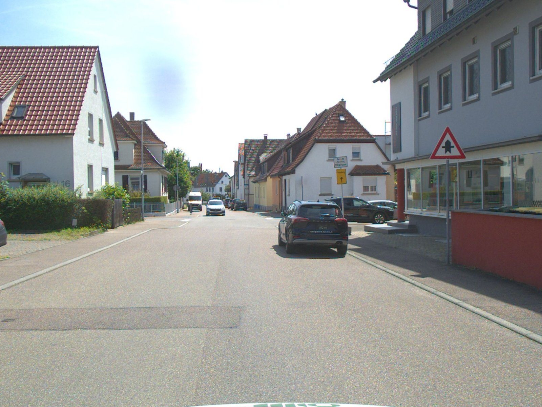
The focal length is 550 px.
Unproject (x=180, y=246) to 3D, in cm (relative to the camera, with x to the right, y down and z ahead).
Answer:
(-309, 138, 1862)

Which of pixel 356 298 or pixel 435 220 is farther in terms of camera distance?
pixel 435 220

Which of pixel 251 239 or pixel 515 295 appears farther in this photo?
pixel 251 239

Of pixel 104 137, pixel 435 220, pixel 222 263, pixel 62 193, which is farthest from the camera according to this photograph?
pixel 104 137

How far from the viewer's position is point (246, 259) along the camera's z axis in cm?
1433

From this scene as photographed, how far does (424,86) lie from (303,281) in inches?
540

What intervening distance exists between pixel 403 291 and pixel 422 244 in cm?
808

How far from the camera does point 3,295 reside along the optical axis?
30.1 feet

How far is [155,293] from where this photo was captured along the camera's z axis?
366 inches

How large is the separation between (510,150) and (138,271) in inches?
409

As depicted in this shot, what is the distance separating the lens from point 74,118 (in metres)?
26.9

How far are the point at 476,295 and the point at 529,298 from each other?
772 millimetres

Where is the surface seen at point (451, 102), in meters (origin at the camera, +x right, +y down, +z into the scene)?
(6.29, -3.33, 19.05)

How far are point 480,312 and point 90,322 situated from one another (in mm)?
5315

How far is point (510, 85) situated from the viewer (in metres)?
15.2

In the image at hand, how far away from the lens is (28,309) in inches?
314

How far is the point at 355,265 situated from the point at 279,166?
4461cm

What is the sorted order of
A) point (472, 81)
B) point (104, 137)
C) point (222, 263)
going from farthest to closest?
1. point (104, 137)
2. point (472, 81)
3. point (222, 263)

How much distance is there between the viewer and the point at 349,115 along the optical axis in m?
48.3

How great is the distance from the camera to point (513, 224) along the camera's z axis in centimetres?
1011

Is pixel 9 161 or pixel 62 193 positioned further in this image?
pixel 9 161

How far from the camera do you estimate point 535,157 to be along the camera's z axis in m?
16.9

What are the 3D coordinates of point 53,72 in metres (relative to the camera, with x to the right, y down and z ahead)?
(-11.65, -6.68, 29.22)
